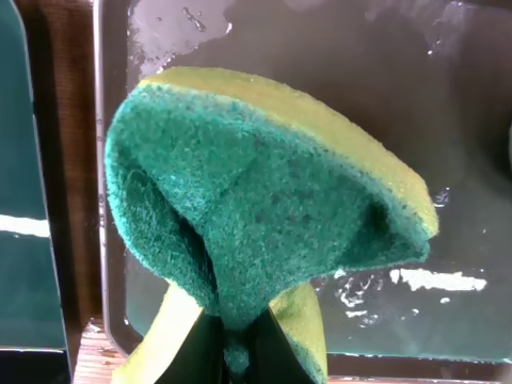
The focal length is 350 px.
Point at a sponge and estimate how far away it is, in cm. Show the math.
Position in the image: (262, 197)
Opposite edges: (130, 95), (338, 267)
Span in pixels = √((338 - 130)² + (267 - 95)²) = 270 px
Real span ≈ 5.6 cm
Depth = focal length × real span / span in pixels = 350 × 5.6 / 270 = 7.3 cm
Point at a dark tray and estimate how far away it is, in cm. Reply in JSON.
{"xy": [419, 64], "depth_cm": 19.4}
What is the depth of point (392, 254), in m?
0.072
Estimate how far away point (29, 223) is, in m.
0.226
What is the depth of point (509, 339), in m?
0.302
